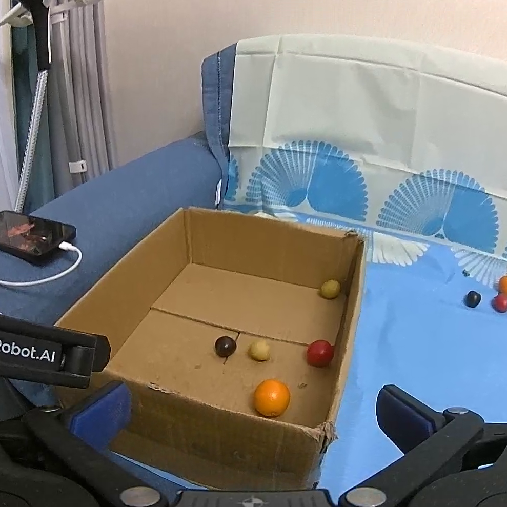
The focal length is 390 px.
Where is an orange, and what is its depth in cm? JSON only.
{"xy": [270, 396], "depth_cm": 37.4}
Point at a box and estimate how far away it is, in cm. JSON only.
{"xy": [207, 276], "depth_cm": 60.3}
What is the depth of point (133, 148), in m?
1.119
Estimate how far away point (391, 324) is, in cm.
55.8
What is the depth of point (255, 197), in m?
0.822
